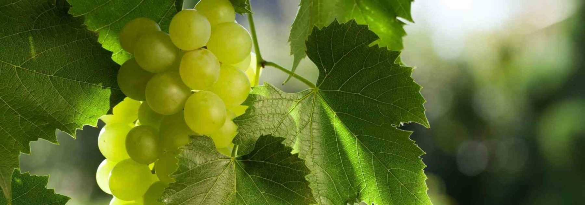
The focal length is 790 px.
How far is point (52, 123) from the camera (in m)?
0.30
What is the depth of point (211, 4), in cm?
32.2
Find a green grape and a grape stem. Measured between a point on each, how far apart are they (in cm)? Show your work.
Green grape: at (230, 43), depth ≈ 31.7 cm
Grape stem: at (289, 73), depth ≈ 34.7 cm
Gap across the image ≈ 2.6 cm
Depth gap = 34.7 - 31.7 = 3.0 cm
Total distance = √(gap across the image² + depth gap²) = √(2.6² + 3.0²) = 4.0 cm
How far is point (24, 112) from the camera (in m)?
0.30
